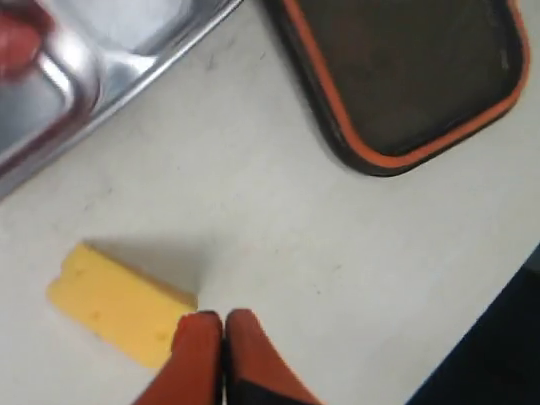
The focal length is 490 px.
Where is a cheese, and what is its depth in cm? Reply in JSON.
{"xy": [132, 310], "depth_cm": 21.8}
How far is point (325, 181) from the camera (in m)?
0.274
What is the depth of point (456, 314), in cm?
31.1
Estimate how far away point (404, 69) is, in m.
0.282
